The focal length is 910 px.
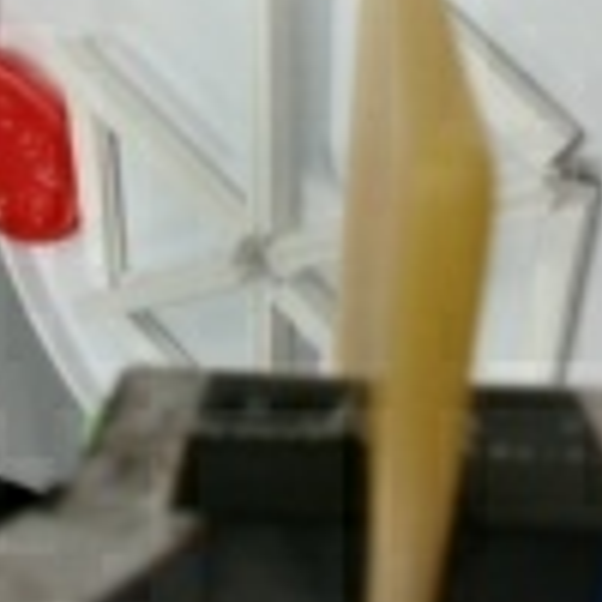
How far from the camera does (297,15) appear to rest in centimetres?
22.6

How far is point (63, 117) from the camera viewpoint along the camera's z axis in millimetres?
300

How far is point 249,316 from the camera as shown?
0.973 feet

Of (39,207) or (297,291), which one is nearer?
(297,291)

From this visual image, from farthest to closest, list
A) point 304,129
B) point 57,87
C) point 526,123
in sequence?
point 57,87
point 304,129
point 526,123

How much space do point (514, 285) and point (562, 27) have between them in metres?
0.065

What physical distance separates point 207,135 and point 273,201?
0.121 ft

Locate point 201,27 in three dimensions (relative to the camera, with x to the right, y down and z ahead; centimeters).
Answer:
(-2.7, -7.5, 25.6)

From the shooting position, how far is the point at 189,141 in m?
0.267

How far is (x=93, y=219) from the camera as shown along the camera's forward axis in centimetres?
30.9

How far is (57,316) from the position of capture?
0.356 meters

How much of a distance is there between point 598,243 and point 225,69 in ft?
0.375

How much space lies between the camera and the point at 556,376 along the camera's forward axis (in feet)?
0.737

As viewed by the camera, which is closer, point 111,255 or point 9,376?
point 111,255

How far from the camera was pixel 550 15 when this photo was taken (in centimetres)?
19.5

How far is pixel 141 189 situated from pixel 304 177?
0.074 m

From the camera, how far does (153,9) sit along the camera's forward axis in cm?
26.4

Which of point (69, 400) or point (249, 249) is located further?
point (69, 400)

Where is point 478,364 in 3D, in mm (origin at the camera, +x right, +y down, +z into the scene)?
(48, 17, 246)

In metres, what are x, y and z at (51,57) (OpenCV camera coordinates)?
(-0.074, -0.072, 0.279)

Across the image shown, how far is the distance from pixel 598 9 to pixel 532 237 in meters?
0.055

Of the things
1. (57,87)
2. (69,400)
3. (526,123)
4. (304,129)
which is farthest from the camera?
(69,400)

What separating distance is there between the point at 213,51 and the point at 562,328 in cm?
12.2
